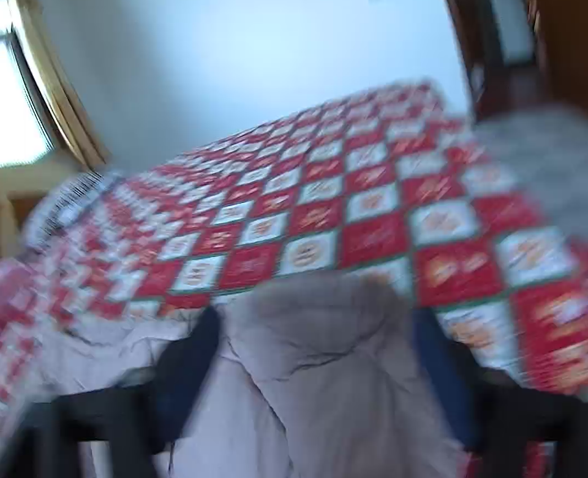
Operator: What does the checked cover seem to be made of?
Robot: Woven or printed fabric
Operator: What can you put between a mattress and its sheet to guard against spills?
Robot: A waterproof mattress protector
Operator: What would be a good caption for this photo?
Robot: A robot gripper reaches towards a pale, puffy item on a bed with a red and white checked cover.
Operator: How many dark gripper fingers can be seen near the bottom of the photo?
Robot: There are two dark gripper fingers.
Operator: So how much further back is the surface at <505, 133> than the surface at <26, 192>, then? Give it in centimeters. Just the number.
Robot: 40.8
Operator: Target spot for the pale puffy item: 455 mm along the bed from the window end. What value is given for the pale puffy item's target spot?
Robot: The target spot is given as 455 mm.
